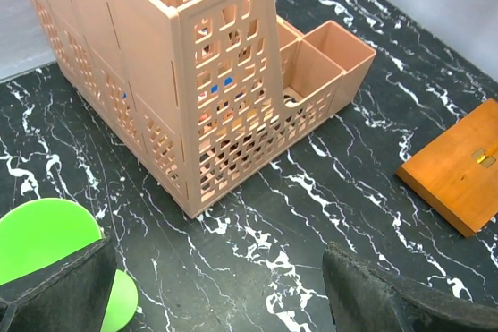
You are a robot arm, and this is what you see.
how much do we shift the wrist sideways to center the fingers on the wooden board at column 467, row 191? Best guess: 12.4 in right.
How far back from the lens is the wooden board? Maybe 17.5 in.
